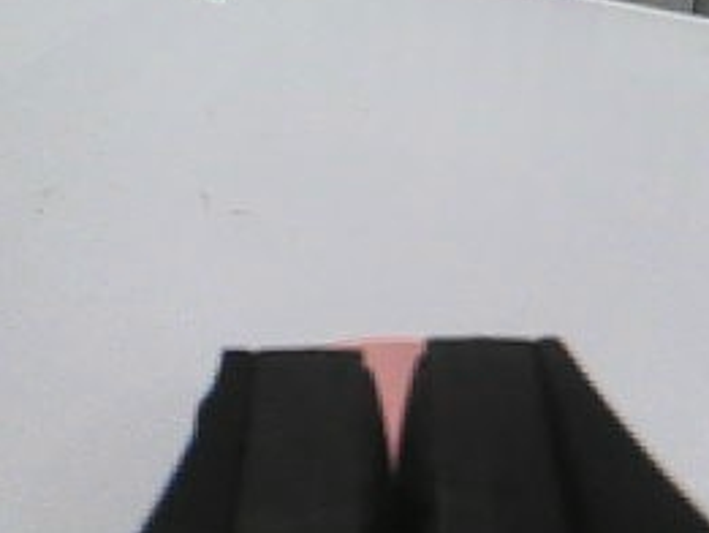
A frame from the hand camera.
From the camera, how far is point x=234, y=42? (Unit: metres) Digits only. 0.803
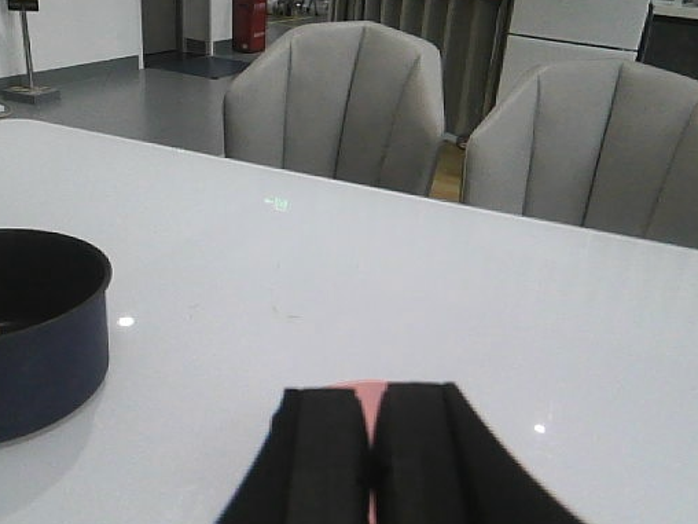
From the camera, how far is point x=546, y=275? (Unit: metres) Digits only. 0.755
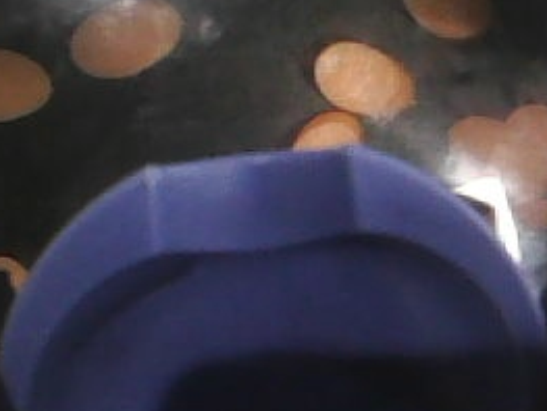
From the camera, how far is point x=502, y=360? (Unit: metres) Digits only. 0.100
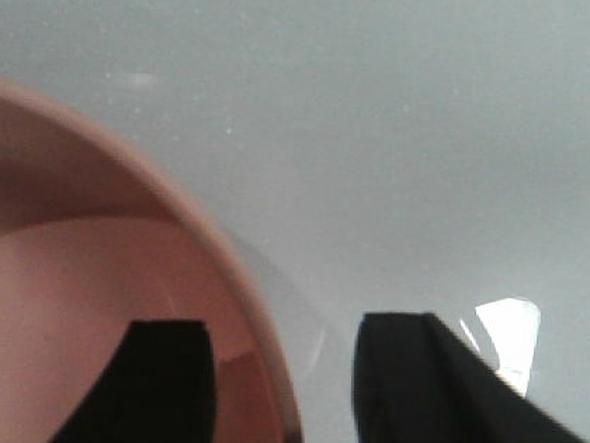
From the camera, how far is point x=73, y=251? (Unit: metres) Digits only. 0.157
